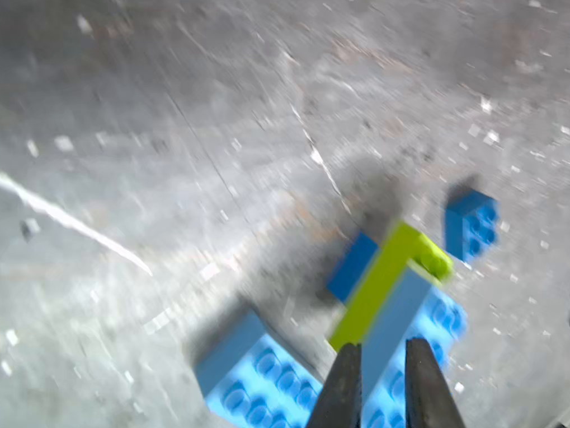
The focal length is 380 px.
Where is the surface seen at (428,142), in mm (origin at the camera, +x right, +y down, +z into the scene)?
(82, -38, 202)

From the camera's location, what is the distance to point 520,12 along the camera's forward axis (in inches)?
7.92

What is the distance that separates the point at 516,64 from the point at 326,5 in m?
0.152

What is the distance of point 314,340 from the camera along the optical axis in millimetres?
214

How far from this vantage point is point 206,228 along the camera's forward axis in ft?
0.541

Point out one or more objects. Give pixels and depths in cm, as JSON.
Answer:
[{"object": "lime-green brick", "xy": [389, 275], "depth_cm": 16.7}]

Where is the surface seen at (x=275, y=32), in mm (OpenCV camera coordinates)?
(-4, -67, 146)

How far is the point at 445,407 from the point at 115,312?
126 mm

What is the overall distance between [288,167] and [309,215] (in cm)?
2.6

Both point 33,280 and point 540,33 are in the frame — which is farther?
point 540,33

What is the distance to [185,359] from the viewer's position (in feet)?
0.597

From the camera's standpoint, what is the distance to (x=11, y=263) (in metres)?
0.142

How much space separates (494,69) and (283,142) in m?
0.149

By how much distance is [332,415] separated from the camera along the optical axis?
7.7 centimetres

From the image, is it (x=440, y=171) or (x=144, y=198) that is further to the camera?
(x=440, y=171)

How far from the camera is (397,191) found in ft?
0.670

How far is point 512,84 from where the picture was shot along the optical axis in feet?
0.723

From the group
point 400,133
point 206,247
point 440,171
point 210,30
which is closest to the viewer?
point 210,30
